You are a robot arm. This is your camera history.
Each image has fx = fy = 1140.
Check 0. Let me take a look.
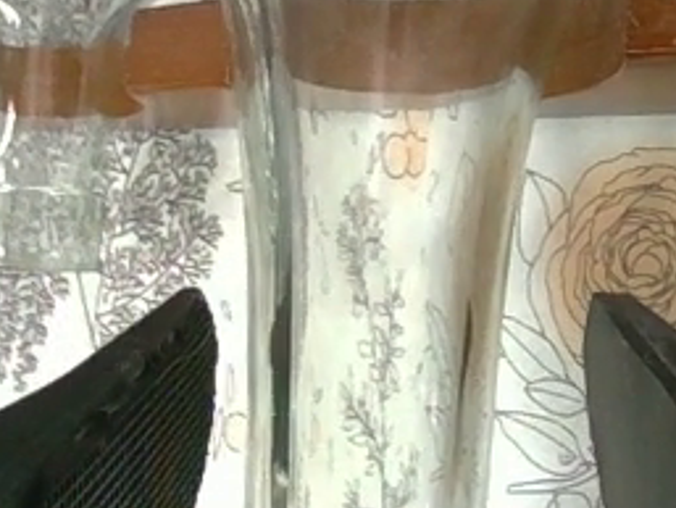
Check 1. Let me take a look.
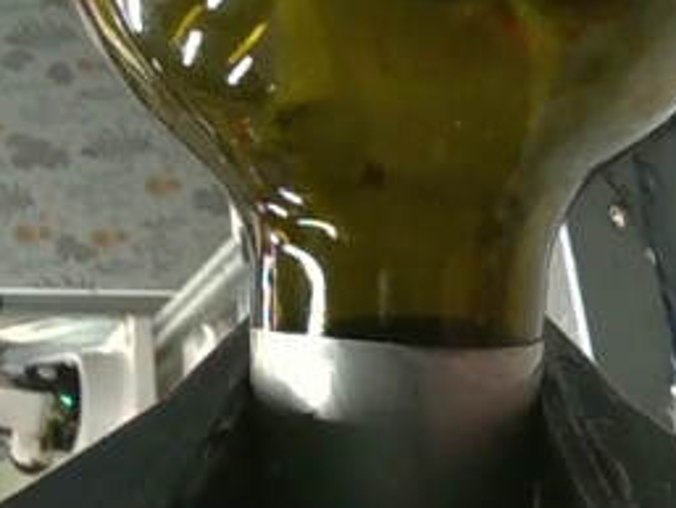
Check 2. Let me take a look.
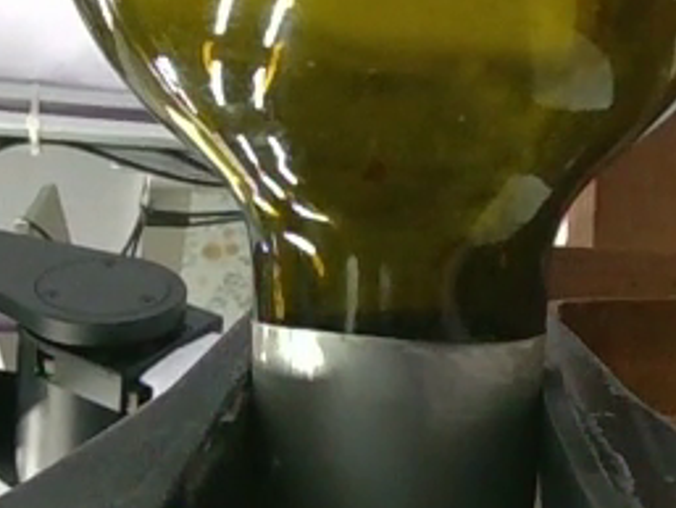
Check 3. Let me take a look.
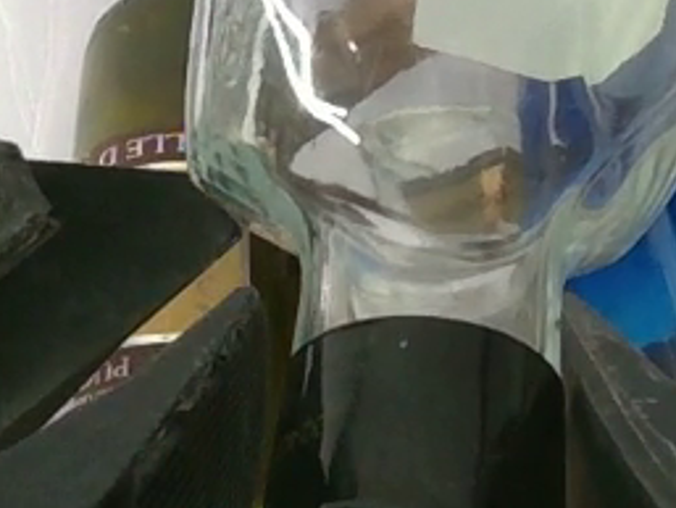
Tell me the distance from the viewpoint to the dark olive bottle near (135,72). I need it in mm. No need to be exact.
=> Around 362 mm
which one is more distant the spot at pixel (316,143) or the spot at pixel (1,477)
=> The spot at pixel (316,143)
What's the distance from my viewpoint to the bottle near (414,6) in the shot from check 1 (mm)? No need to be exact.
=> Around 89 mm
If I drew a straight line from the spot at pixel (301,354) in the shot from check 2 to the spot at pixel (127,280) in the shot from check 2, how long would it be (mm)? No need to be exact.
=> Around 353 mm
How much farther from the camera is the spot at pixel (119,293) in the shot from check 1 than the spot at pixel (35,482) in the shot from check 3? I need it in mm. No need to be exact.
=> 2123 mm
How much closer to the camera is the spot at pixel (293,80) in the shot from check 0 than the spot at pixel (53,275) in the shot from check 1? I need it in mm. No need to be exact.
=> 2049 mm
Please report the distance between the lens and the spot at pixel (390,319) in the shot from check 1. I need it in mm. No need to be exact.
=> Around 104 mm
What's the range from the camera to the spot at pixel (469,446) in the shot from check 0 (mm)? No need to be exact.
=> Around 129 mm
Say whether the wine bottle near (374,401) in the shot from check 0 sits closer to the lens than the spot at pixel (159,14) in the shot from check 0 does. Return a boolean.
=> True
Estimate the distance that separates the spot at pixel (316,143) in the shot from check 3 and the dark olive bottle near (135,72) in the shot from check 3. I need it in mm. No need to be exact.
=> Around 250 mm
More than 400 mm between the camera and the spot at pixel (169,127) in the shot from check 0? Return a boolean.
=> False
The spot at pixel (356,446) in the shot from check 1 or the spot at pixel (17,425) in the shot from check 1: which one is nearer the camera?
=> The spot at pixel (356,446) in the shot from check 1
